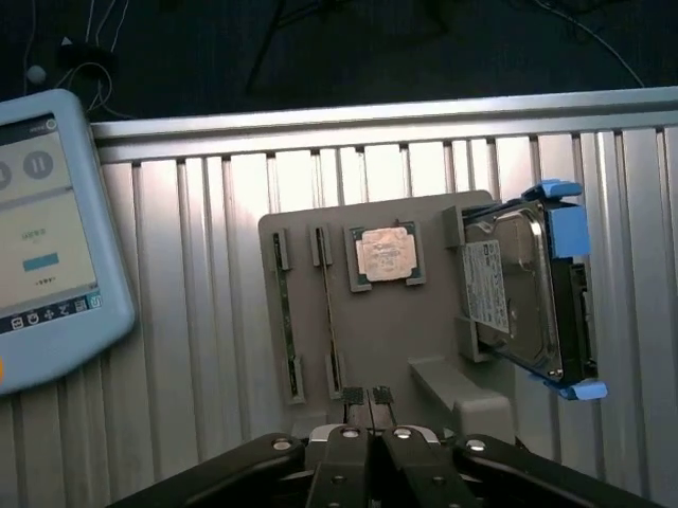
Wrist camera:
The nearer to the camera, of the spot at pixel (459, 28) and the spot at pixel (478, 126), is the spot at pixel (478, 126).
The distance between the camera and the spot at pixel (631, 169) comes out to 379 mm.
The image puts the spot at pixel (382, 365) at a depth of 363 mm.
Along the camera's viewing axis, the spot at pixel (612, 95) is 380 mm out.
